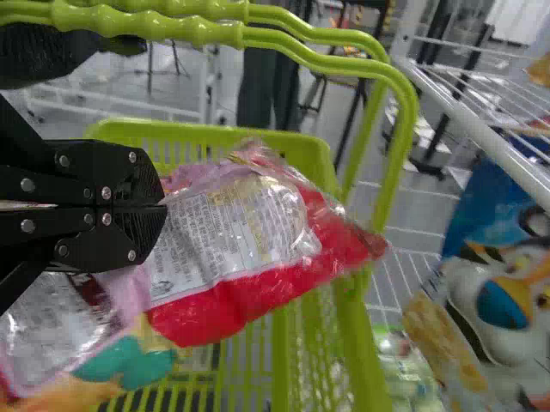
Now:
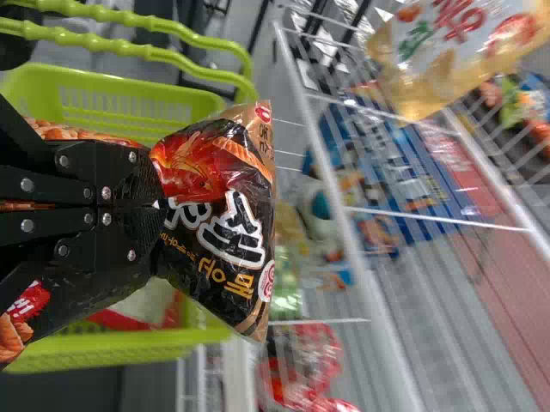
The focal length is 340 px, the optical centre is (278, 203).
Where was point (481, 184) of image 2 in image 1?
out of view
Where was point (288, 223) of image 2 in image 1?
[435, 331]
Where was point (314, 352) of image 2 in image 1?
out of view
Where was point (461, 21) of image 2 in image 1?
out of view
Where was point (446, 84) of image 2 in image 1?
out of view
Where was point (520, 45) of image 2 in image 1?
out of view
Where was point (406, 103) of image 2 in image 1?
out of view
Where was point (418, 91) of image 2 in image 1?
out of view
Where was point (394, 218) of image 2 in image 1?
out of view
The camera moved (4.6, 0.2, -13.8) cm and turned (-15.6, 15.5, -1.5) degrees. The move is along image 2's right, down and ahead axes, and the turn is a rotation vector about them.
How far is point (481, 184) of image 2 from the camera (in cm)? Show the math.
Same point in image 1: out of view, so can't triangulate
Depth by eye ~ 42.7 cm
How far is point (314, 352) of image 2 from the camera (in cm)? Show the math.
Same point in image 1: out of view, so can't triangulate
Depth by eye ~ 52.8 cm
